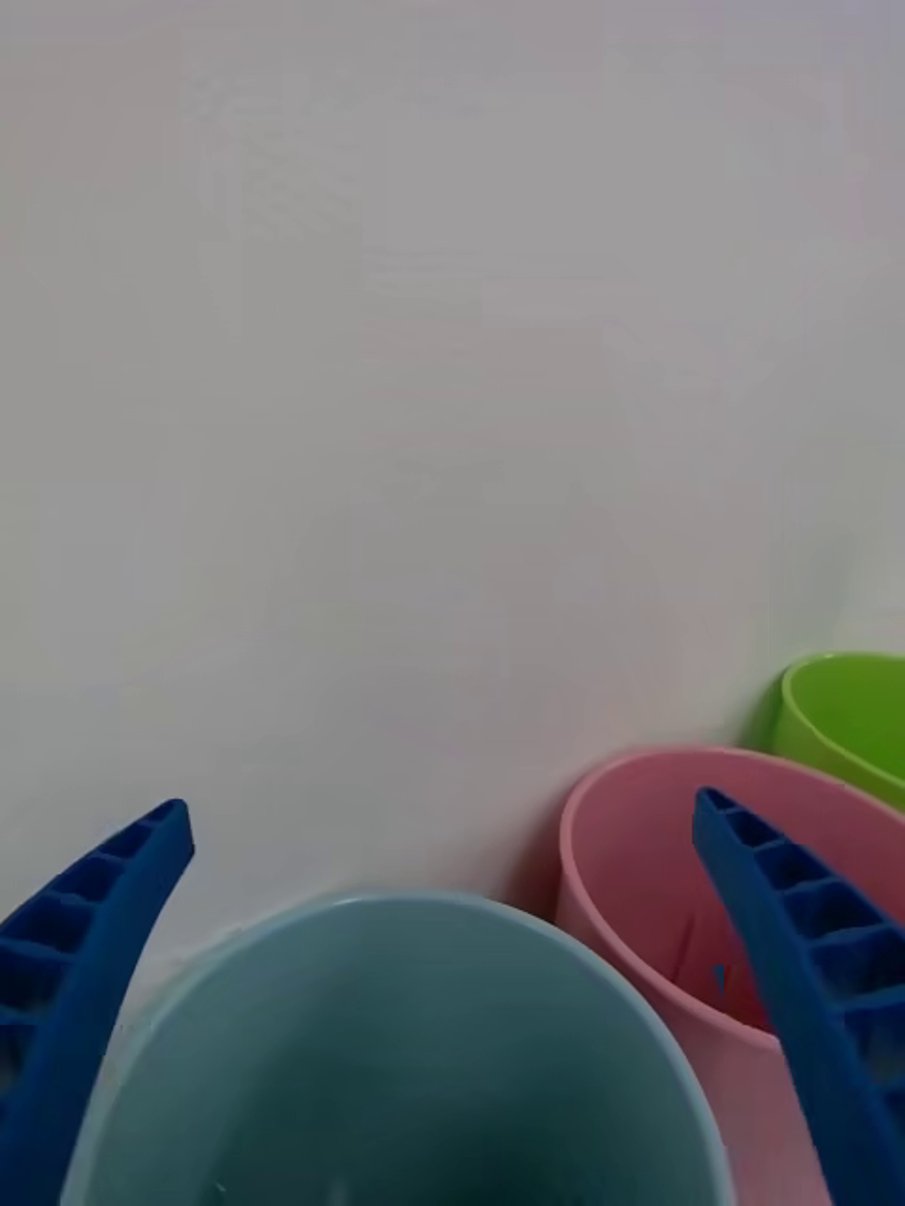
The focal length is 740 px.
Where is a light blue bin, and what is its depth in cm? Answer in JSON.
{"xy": [400, 1048], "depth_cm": 27.6}
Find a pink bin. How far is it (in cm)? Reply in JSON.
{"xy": [632, 877], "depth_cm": 37.4}
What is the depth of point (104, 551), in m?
0.182
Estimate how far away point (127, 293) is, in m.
0.166
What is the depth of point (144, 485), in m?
0.182
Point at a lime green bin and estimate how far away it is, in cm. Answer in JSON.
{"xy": [853, 718], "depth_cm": 48.5}
